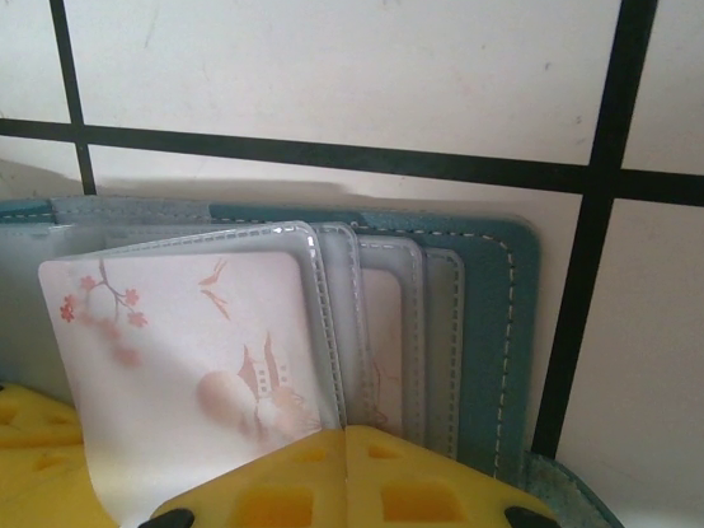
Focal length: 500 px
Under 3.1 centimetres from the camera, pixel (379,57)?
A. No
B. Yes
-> A.
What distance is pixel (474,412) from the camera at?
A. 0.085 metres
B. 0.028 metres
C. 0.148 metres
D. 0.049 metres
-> A.
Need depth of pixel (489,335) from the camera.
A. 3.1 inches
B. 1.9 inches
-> A.
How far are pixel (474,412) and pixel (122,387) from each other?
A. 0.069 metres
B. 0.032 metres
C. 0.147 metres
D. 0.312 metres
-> A.
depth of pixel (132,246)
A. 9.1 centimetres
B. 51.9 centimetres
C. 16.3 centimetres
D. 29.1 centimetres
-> A.
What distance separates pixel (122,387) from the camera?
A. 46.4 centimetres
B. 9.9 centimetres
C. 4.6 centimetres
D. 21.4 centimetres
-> B.
